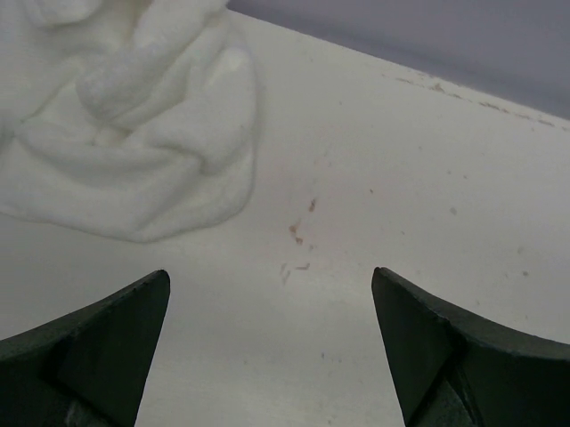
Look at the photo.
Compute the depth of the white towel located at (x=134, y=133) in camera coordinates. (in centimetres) 32.5
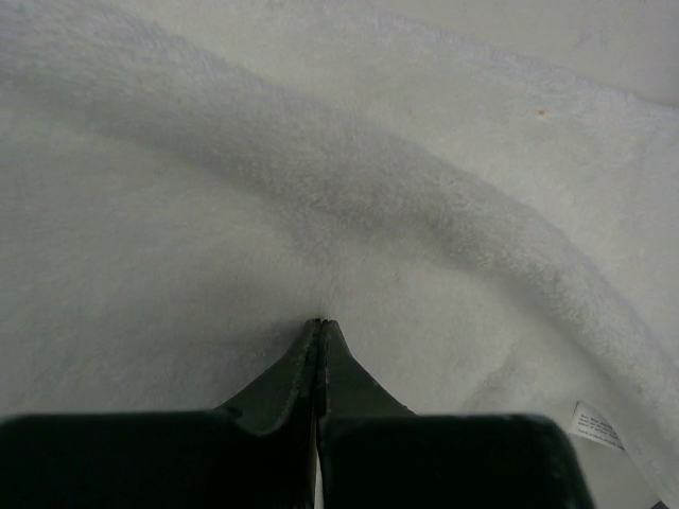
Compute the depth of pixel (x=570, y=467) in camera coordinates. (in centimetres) 3.2
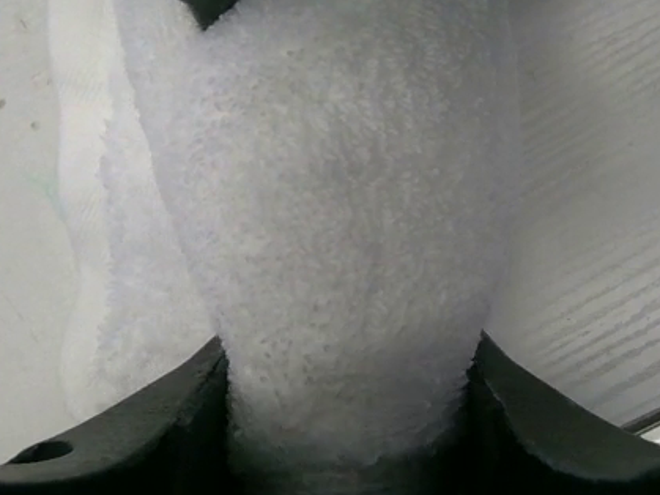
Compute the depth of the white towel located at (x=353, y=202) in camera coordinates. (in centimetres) 10.0
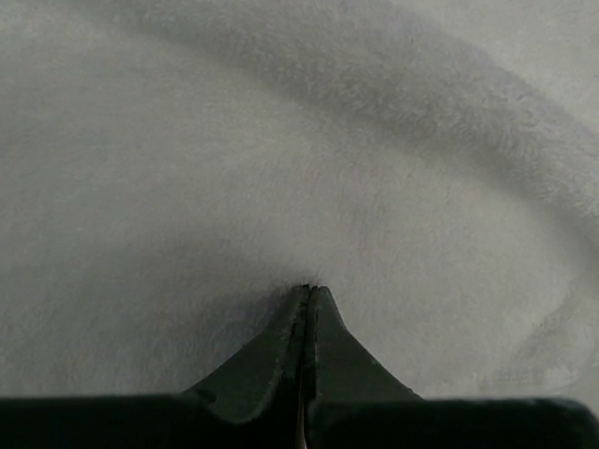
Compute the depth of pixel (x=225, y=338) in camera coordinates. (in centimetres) 14.8
